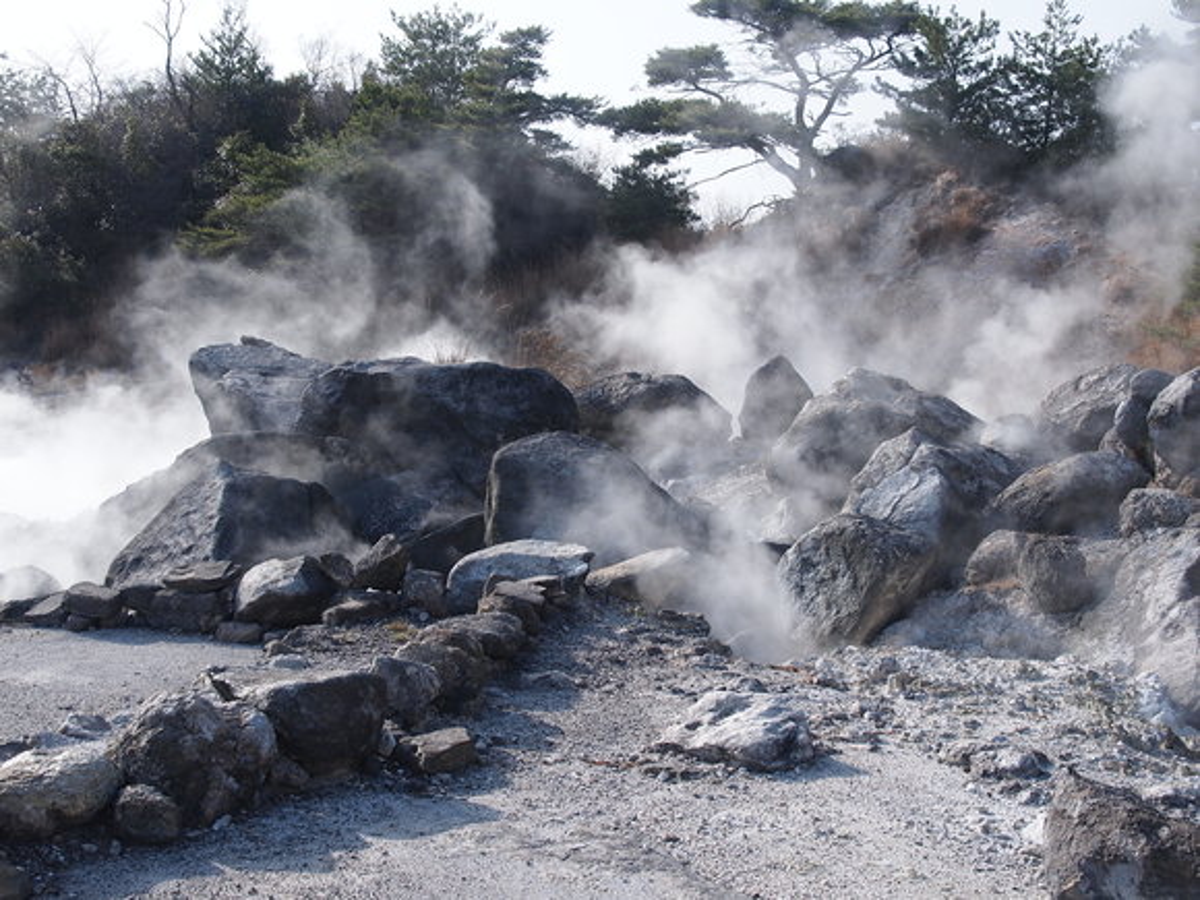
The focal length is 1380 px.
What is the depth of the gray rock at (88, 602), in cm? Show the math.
Edge pixels: (63, 592), (121, 610)
True span ≈ 38.7 cm
Apparent span = √((121 − 63)² + (610 − 592)²) = 61 px
Distance from the camera = focal length × true span / apparent span = 1380 × 38.7 / 61 = 875.5 cm
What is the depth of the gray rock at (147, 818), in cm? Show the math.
Edge pixels: (112, 815), (181, 815)
True span ≈ 22.9 cm
Apparent span = 181 − 112 = 69 px
Distance from the camera = focal length × true span / apparent span = 1380 × 22.9 / 69 = 458.0 cm
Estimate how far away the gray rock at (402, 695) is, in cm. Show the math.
Edge pixels: (406, 659), (406, 726)
True span ≈ 28.7 cm
Apparent span = 726 − 659 = 67 px
Distance from the camera = focal length × true span / apparent span = 1380 × 28.7 / 67 = 591.1 cm
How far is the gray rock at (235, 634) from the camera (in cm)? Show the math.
Edge pixels: (215, 630), (263, 635)
True span ≈ 28.9 cm
Apparent span = √((263 − 215)² + (635 − 630)²) = 48 px
Distance from the camera = focal length × true span / apparent span = 1380 × 28.9 / 48 = 830.9 cm
